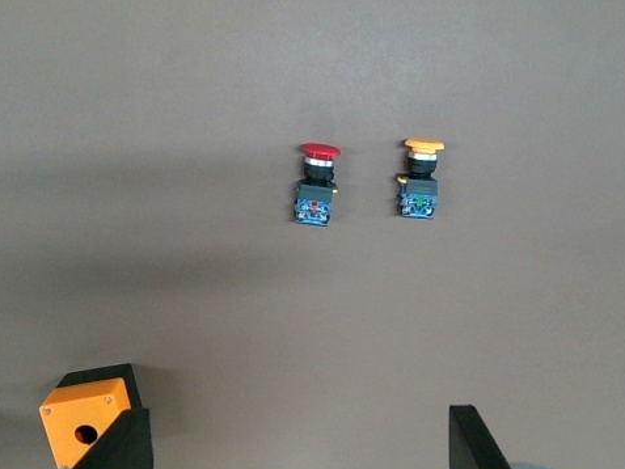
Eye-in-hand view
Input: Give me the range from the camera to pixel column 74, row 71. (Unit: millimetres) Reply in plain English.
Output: From the viewpoint of this photo, pixel column 74, row 71 is 479 mm away.
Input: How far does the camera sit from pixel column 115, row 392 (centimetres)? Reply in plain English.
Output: Relative to the camera, pixel column 115, row 392 sits at a depth of 50.4 cm.
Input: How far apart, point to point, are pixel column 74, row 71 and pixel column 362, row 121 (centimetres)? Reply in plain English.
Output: distance from pixel column 74, row 71 to pixel column 362, row 121 is roughly 27.7 cm
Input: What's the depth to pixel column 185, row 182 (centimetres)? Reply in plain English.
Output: Measured from the camera, pixel column 185, row 182 is 51.1 cm away.
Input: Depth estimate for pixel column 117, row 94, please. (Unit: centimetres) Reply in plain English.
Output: Pixel column 117, row 94 sits 48.7 cm from the camera.
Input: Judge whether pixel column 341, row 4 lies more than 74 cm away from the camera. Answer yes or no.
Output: No.
